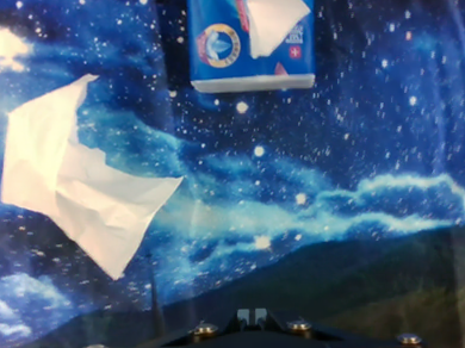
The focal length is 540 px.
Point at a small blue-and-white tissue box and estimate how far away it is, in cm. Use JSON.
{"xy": [252, 25], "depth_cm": 37.8}
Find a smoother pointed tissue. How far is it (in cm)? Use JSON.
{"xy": [271, 4], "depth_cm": 37.1}
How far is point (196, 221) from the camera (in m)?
0.444
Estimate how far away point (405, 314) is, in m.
0.441
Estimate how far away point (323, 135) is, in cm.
43.8
